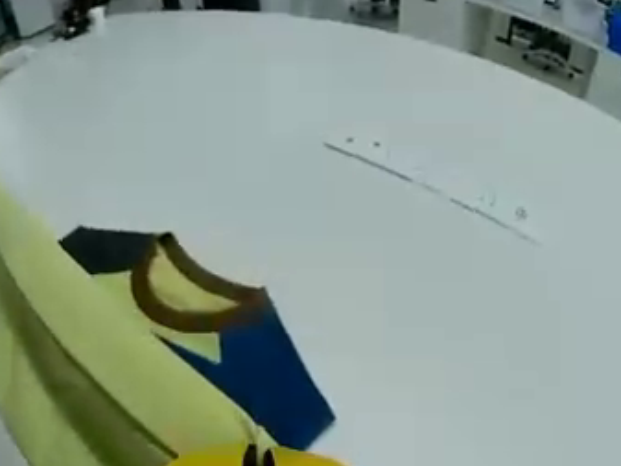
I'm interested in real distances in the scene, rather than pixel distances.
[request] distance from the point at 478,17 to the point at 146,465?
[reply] 269.1 centimetres
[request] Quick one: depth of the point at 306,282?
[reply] 33.2 centimetres
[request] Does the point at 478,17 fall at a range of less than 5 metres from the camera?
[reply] yes
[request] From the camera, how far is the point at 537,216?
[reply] 40.3 centimetres
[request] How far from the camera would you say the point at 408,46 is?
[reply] 83.7 centimetres
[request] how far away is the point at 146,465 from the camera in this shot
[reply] 20.5 centimetres
